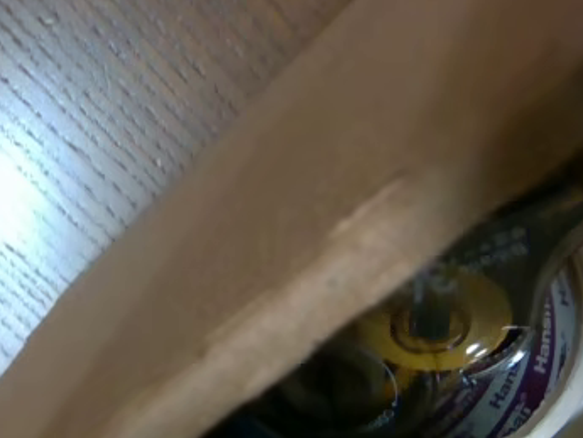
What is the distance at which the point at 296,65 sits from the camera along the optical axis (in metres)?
0.124

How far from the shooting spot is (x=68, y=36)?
12.0cm

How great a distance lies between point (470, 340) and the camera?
130 millimetres

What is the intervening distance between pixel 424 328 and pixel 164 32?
8.8 centimetres

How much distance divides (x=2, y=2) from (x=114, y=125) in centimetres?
3.7

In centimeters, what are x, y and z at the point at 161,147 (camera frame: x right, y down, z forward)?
(-3.2, -1.7, 13.0)

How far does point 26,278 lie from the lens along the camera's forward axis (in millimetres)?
138

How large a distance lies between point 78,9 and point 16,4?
1.5cm

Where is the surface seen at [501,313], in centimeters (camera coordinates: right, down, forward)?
(4.5, 2.1, 13.0)

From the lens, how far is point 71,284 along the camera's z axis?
0.138 metres

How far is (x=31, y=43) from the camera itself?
0.120 metres

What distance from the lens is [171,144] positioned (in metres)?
0.130

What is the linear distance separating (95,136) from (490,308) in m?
0.099

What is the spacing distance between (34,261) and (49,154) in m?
0.030

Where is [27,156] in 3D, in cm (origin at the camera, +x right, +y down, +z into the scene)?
(-6.6, -1.6, 12.8)

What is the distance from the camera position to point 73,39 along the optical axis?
0.397ft

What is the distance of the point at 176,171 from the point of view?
0.433 ft

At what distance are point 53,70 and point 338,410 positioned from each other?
4.09 inches
